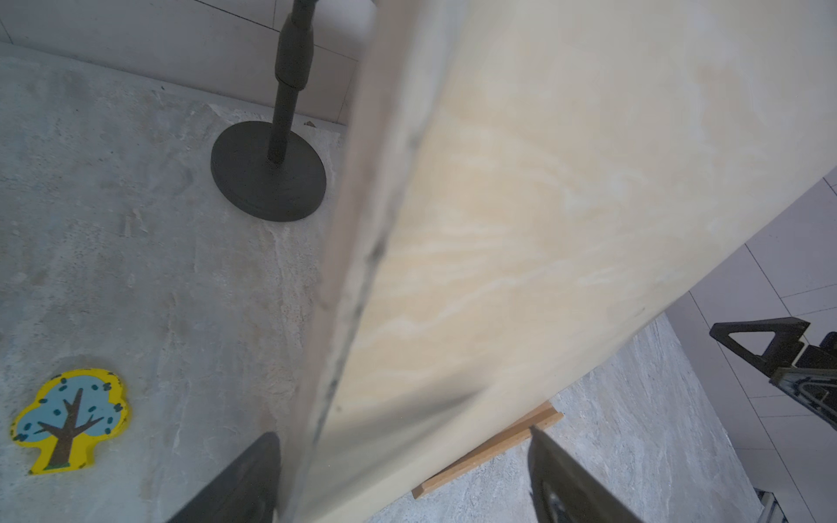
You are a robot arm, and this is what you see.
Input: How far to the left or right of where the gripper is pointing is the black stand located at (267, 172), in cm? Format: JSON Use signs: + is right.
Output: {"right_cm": -14.3}
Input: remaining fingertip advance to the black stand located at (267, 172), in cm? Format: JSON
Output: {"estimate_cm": 25.2}
